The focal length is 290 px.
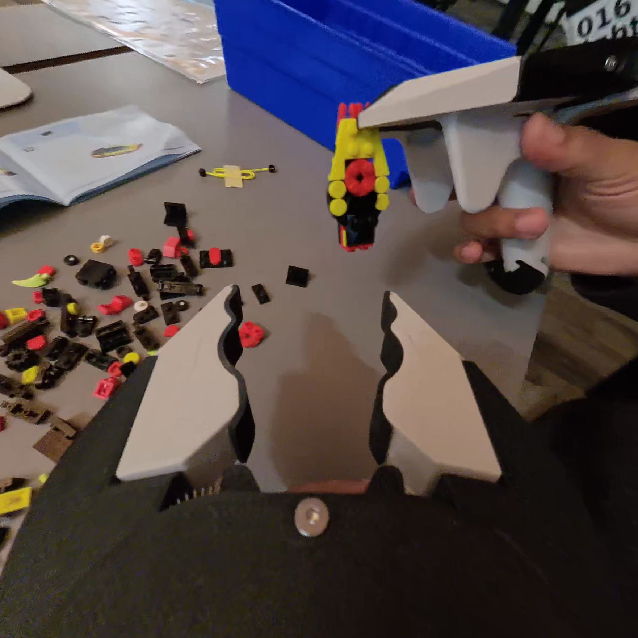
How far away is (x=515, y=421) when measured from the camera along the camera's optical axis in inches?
2.84

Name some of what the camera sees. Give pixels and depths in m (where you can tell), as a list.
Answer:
- blue bin [307,57]: 0.282 m
- grey bench [307,234]: 0.263 m
- lego model [357,193]: 0.141 m
- taped yellow cord [234,172]
- open instruction booklet [78,159]: 0.254 m

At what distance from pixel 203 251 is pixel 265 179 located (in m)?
0.118

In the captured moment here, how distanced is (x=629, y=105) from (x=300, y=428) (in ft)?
0.798

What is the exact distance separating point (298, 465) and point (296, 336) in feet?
0.269

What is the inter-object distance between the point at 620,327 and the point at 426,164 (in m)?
1.711

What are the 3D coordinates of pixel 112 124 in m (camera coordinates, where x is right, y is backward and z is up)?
(-0.207, -0.290, 0.195)

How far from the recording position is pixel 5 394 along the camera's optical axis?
15.2cm

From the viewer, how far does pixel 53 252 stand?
20.7 cm

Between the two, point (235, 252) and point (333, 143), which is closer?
point (235, 252)

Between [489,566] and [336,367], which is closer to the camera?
[489,566]

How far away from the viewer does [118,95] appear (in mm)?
325

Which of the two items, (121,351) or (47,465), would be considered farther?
(121,351)

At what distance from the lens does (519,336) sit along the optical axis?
24.3 centimetres

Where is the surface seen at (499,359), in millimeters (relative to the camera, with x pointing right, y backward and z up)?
(140, -228, -31)

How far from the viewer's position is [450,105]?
12.1 centimetres

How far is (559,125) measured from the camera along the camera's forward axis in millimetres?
136

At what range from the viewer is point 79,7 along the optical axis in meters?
0.421
